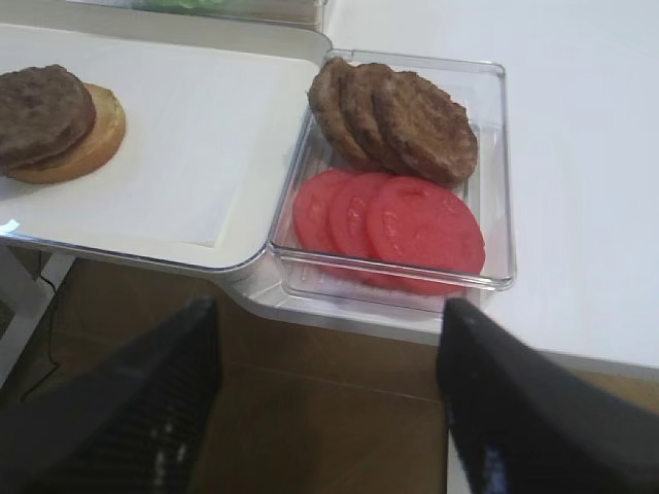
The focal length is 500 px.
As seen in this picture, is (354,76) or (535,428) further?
(354,76)

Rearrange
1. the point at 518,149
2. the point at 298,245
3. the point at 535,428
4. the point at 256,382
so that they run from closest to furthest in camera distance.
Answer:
the point at 535,428
the point at 298,245
the point at 518,149
the point at 256,382

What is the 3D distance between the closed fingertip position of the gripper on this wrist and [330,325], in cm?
18.9

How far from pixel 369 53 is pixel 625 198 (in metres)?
0.21

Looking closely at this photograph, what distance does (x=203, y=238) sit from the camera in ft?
1.08

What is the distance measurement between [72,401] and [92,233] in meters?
0.29

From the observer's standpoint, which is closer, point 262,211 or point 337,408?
point 262,211

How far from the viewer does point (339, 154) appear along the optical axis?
331 millimetres

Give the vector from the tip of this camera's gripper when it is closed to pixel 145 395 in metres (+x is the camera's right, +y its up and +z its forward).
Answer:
(-0.028, 0.000, -0.045)

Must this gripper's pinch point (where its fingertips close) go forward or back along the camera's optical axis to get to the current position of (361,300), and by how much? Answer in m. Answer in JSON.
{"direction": "forward", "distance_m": 0.181}

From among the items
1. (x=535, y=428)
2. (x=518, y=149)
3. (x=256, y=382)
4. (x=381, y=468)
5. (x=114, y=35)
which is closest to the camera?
(x=535, y=428)

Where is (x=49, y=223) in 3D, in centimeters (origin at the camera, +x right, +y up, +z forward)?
(-18.7, 0.5, 33.6)

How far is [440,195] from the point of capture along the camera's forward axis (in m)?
0.33

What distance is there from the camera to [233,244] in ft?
1.07

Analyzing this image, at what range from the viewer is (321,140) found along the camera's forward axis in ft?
1.12

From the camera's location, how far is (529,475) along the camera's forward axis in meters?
0.07

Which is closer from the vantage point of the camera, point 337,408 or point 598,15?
point 598,15

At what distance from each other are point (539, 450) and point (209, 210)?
0.30m

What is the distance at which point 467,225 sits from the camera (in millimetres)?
323

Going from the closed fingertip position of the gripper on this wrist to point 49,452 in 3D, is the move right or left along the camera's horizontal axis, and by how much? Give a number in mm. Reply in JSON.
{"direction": "left", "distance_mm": 30}

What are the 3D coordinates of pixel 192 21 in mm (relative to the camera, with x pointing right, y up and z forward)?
(-124, 186, 447)

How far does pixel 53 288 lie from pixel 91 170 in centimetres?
93.1

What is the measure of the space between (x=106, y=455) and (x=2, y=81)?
38.8 cm

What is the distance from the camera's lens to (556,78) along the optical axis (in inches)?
17.27

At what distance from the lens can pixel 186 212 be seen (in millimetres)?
343

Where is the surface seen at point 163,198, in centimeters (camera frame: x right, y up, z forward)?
(-11.7, 2.3, 35.0)

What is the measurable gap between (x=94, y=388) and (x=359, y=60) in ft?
1.11
